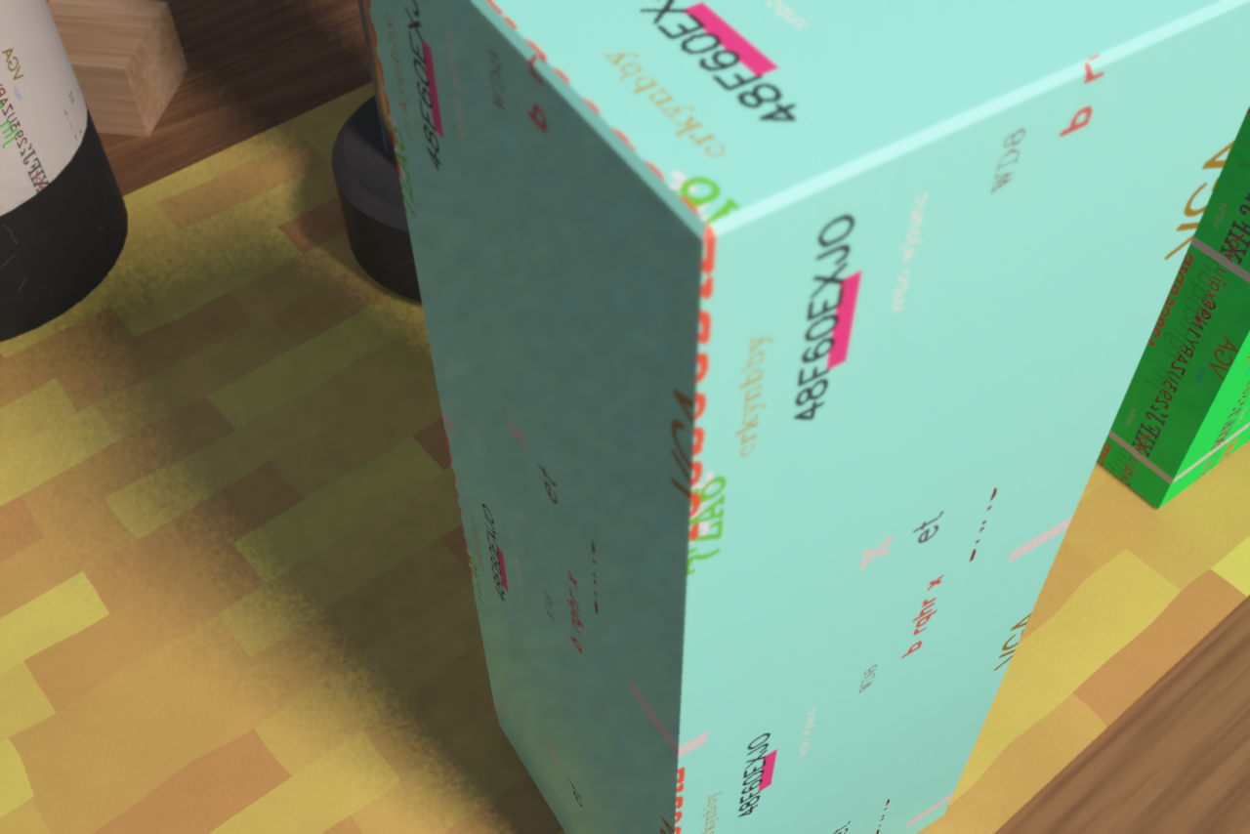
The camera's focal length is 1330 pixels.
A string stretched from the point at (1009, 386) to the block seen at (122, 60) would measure 352 millimeters.
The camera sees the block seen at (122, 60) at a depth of 421 millimeters.
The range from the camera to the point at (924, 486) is 163 millimeters.
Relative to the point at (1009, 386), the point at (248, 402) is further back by 205 millimeters.
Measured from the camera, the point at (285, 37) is 474 millimeters away.
